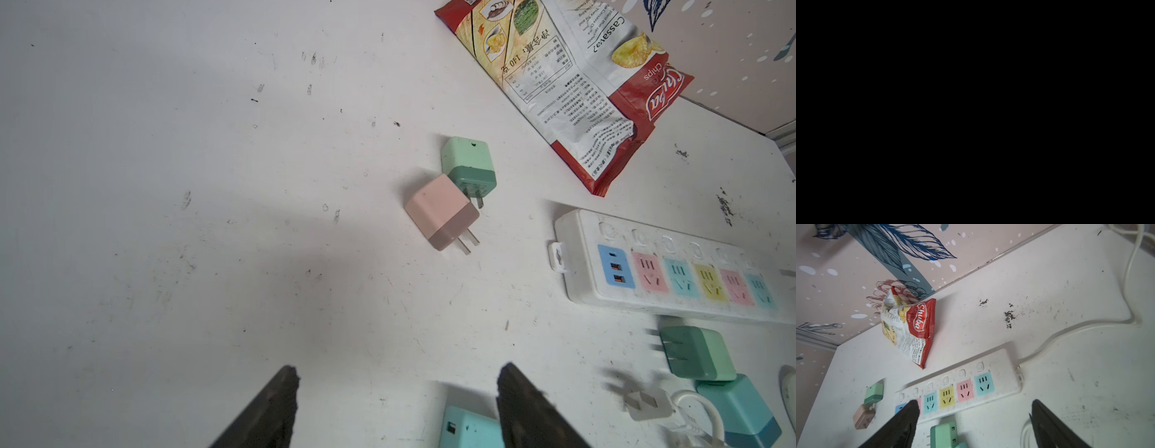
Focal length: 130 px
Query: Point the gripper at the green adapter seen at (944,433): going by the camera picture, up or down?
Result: Down
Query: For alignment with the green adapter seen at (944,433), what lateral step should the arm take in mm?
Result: Left: 54 mm
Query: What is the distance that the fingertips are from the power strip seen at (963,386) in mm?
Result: Roughly 167 mm
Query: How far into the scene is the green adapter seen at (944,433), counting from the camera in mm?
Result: Roughly 233 mm
